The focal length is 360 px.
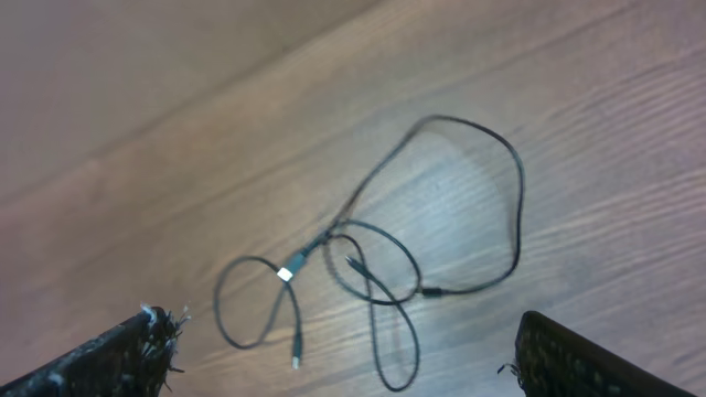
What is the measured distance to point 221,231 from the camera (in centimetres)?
51.0

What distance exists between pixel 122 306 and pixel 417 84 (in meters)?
0.53

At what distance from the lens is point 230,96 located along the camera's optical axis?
54.9cm

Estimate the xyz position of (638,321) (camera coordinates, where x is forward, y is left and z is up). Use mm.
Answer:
(368, -299, -130)

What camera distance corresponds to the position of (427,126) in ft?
1.52

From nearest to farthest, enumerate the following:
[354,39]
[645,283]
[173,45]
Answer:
[645,283]
[173,45]
[354,39]

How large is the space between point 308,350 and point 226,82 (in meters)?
0.41

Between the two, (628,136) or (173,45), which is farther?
(173,45)

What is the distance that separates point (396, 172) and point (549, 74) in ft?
0.73

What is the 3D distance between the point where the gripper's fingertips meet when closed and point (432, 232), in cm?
35.7

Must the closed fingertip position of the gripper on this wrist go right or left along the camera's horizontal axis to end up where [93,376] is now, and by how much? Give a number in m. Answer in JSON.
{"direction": "left", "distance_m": 0.046}

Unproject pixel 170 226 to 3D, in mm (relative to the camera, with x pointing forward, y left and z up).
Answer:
(533, 268, -45)

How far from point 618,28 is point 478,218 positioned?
28.5 cm

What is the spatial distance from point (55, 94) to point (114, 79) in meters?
0.07

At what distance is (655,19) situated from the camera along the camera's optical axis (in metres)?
0.42

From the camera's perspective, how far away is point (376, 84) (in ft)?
1.61

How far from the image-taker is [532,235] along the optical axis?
40.8 cm

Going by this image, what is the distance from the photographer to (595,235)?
392 mm

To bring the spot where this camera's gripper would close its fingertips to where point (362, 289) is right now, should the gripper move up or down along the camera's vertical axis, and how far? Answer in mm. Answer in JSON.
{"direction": "down", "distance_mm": 81}

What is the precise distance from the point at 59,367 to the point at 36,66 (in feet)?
1.69

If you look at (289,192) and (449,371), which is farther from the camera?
(289,192)

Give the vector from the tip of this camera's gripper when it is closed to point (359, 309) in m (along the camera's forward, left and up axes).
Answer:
(0.347, -0.011, -0.104)

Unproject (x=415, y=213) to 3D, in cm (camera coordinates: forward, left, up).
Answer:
(44.6, -8.1, -2.1)

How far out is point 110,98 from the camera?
50.3cm

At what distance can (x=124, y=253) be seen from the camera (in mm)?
545

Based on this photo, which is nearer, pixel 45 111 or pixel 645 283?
pixel 645 283

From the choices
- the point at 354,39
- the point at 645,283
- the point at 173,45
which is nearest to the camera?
the point at 645,283
